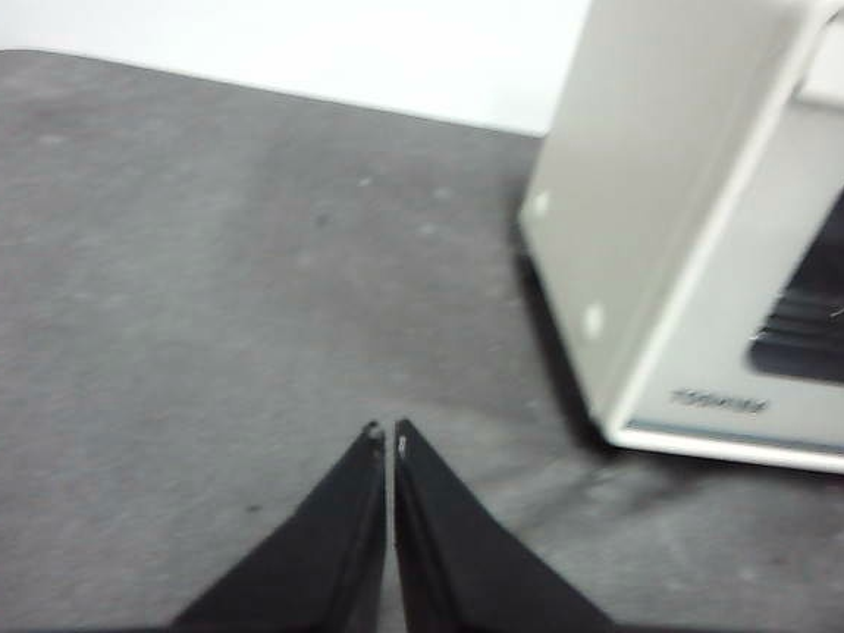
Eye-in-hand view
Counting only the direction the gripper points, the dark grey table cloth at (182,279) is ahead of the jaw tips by 24.1 cm.
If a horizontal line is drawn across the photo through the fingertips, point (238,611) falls below it.
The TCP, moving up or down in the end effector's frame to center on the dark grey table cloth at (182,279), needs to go 5.7 cm down.
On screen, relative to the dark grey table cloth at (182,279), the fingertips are lower.
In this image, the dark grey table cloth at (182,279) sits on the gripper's left.
